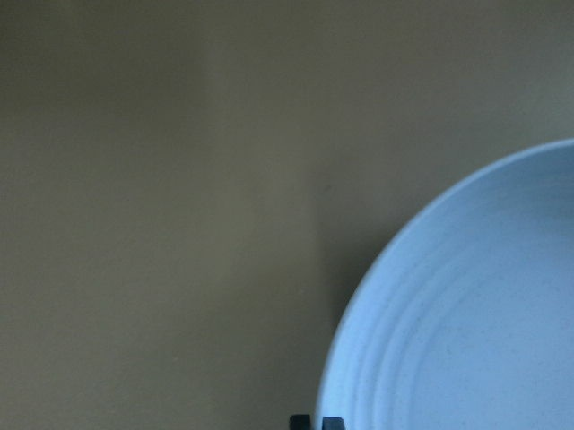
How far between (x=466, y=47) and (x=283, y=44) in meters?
0.077

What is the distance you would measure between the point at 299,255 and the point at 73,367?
10.8 cm

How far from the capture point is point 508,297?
177mm

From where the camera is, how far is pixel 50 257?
0.586 ft

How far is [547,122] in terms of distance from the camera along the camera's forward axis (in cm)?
17.5

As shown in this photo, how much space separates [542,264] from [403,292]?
65 mm

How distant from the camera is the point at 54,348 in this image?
0.587 feet

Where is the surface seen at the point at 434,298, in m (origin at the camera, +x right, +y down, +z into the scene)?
(0.061, 0.034, 0.172)

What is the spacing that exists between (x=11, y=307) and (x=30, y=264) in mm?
21

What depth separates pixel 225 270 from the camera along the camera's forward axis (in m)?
0.177

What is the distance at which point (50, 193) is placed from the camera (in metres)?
0.179

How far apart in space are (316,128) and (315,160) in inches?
0.54

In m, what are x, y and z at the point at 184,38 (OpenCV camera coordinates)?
(-0.044, -0.076, 0.177)

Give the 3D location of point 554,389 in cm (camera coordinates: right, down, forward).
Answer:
(11.4, 7.3, 17.6)

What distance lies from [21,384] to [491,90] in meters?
0.237

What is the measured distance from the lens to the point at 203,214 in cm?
17.8

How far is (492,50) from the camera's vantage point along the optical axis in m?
0.175

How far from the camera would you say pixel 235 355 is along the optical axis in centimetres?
17.8
